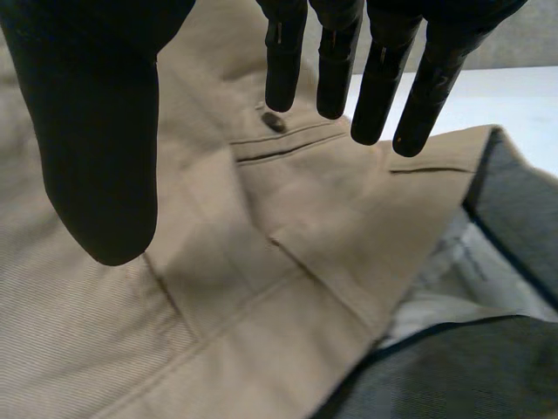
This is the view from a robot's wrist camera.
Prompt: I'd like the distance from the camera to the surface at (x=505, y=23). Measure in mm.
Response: about 532 mm

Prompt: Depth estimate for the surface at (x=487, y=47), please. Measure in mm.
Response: about 562 mm

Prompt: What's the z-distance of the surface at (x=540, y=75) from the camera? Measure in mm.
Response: about 506 mm

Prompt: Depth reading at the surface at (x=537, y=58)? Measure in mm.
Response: about 530 mm

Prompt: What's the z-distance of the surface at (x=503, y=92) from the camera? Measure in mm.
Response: about 492 mm

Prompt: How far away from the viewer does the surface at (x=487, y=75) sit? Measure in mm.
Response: about 557 mm

